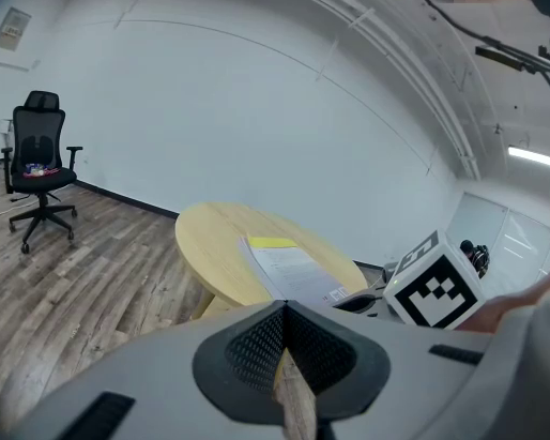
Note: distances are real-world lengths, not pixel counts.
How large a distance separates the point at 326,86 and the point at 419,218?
3.002 m

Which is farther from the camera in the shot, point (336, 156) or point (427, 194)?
point (427, 194)

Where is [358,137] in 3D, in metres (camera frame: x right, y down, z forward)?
(1.076, -1.086, 1.829)

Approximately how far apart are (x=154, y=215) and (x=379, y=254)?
3597mm

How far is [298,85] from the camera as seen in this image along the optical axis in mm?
1497

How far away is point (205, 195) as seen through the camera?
5.767ft

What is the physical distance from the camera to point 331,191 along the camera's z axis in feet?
6.628

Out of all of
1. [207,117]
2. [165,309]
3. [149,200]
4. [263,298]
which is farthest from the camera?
[149,200]

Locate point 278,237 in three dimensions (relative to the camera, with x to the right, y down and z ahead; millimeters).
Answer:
(12, 55, 516)

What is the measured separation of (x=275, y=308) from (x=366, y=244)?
9.457 ft

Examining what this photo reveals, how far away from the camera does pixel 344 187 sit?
80.19 inches

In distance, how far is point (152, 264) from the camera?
1095 millimetres

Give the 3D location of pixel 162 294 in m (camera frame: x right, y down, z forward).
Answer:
(-0.775, 0.501, 0.923)

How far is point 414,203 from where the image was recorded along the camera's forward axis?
2425 mm

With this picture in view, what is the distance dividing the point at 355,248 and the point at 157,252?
2.683 meters

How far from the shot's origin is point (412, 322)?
0.285 feet

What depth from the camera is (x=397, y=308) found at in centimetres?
9.8

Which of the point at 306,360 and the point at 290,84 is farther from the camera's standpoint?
the point at 290,84

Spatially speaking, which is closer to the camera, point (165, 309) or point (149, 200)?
point (165, 309)

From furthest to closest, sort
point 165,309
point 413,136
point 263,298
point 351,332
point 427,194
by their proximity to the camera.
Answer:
point 427,194 > point 413,136 > point 165,309 > point 263,298 > point 351,332

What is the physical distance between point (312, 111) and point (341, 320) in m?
2.062

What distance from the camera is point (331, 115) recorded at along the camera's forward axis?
167.5 centimetres
